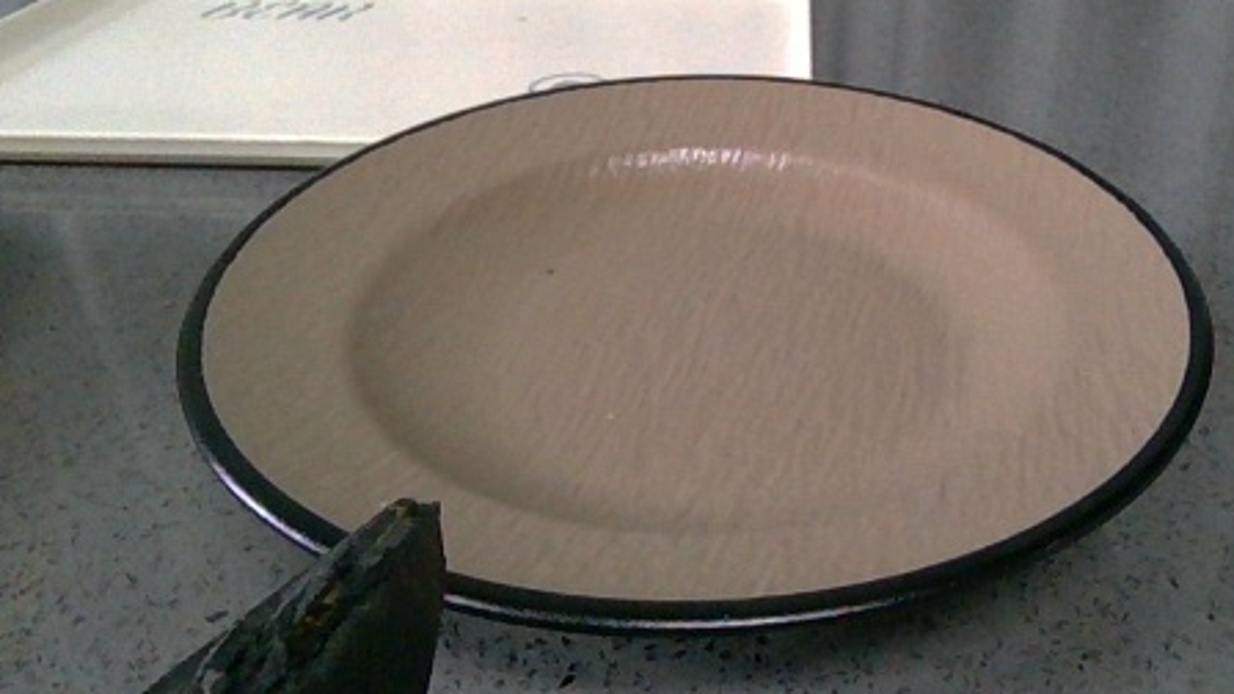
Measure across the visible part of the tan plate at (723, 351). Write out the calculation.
Actual size: about 20.7 cm
Edges: (183, 352), (1210, 352)
Apparent size = 1210 - 183 = 1027 px
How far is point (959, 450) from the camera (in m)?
0.237
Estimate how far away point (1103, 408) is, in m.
0.214
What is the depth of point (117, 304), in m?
0.323
